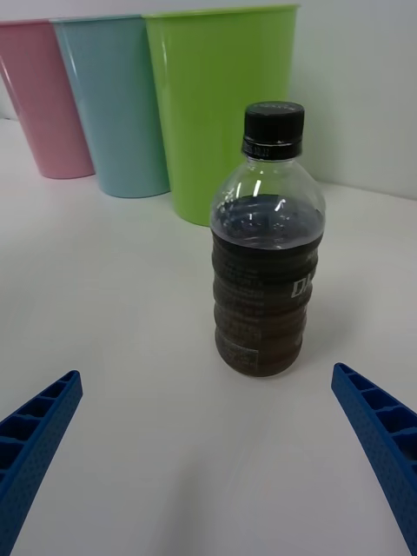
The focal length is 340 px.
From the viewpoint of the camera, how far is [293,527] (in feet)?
0.608

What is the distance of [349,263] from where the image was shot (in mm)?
367

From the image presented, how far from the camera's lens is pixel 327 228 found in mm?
425

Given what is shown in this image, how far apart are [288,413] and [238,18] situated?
325 mm

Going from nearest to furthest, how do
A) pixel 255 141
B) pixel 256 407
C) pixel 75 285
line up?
pixel 255 141
pixel 256 407
pixel 75 285

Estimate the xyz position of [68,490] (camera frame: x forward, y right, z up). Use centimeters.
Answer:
(20.5, -8.3, -12.8)

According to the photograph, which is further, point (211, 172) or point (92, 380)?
point (211, 172)

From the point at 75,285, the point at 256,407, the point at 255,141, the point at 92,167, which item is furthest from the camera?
the point at 92,167

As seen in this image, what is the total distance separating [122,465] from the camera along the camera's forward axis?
21.6 centimetres

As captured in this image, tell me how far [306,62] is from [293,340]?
0.386m

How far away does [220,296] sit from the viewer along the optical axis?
234 millimetres

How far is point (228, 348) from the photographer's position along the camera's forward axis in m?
0.259

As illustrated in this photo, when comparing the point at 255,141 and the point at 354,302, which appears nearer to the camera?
the point at 255,141

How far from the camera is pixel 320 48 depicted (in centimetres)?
42.0

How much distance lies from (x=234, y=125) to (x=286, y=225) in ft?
0.706

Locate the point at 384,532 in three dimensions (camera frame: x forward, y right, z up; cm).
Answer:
(18.2, 9.7, -13.6)

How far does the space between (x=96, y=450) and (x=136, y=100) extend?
0.399 m

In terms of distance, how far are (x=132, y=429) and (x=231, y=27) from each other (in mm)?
338

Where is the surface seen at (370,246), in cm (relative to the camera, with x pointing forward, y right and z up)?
(39.1, 19.0, 4.0)

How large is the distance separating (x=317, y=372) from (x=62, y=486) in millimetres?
192

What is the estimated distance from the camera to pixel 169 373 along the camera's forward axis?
0.269 metres

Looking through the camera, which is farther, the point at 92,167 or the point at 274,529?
the point at 92,167

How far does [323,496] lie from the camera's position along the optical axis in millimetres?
196
